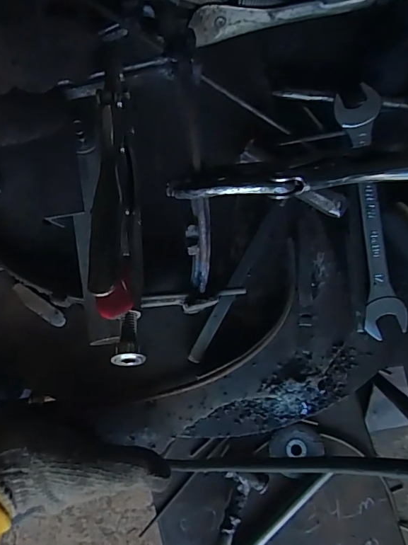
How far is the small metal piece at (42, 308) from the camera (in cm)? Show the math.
Edge pixels: (12, 286), (65, 324)
Real size ≈ 5.0 cm
Apparent size = √((65 − 12)² + (324 − 286)²) = 65 px
Focal length ≈ 440 px
Depth = focal length × real size ÷ apparent size = 440 × 5.0 ÷ 65 = 33.8 cm
